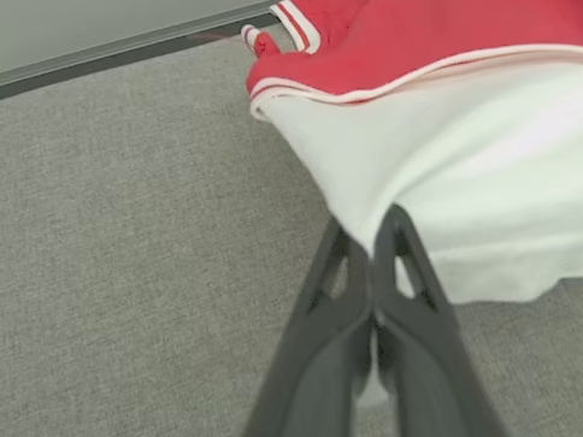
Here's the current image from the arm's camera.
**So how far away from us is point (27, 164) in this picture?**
0.307 meters

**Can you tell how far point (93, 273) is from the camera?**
0.273 meters

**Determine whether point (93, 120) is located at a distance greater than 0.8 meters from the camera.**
no

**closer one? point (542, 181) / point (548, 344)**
point (542, 181)

